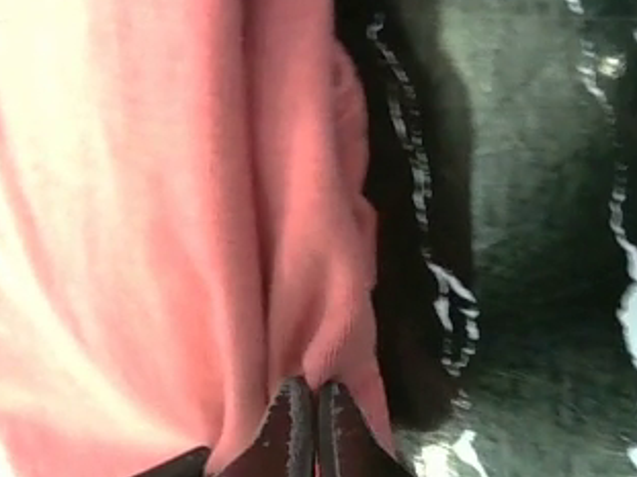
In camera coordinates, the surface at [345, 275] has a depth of 133 mm.
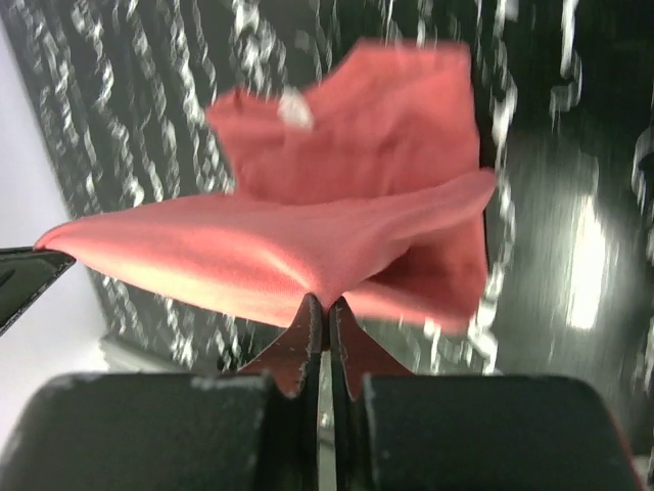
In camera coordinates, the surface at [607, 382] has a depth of 298 mm.
